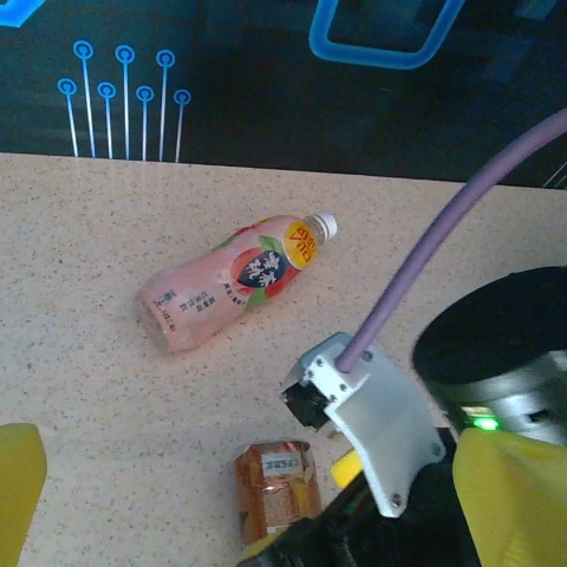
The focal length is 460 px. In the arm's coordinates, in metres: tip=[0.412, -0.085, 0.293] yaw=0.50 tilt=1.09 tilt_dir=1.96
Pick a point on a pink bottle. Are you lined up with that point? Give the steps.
Pink bottle: pixel (187, 301)
Where the gripper would land if it went straight down: (163, 556)
Error right in the image ≈ -0.004 m
Error up in the image ≈ 0.171 m
Image right, in the arm's axes = (cos(yaw), sin(yaw)) = (cos(0.50), sin(0.50)) = (0.878, 0.479)
Image up, in the arm's axes = (-sin(yaw), cos(yaw)) = (-0.479, 0.878)
Move = error right × image right + error up × image up = -0.004 × (0.878, 0.479) + 0.171 × (-0.479, 0.878) = (-0.085, 0.148) m
Target = tip + move = (0.412, -0.085) + (-0.085, 0.148) = (0.327, 0.063) m
Length of the move = √((-0.085)² + 0.148²) = 0.171 m
Lined up (within 0.02 m)? 0.171 ≥ 0.02, so no
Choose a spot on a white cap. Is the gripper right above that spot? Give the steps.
White cap: pixel (326, 221)
Where the gripper would land if it went straight down: (163, 556)
Error right in the image ≈ 0.123 m
Error up in the image ≈ 0.281 m
Image right, in the arm's axes = (cos(yaw), sin(yaw)) = (cos(0.50), sin(0.50)) = (0.878, 0.479)
Image up, in the arm's axes = (-sin(yaw), cos(yaw)) = (-0.479, 0.878)
Move = error right × image right + error up × image up = 0.123 × (0.878, 0.479) + 0.281 × (-0.479, 0.878) = (-0.027, 0.306) m
Target = tip + move = (0.412, -0.085) + (-0.027, 0.306) = (0.385, 0.221) m
Length of the move = √((-0.027)² + 0.306²) = 0.307 m
Lined up (within 0.02 m)? 0.307 ≥ 0.02, so no
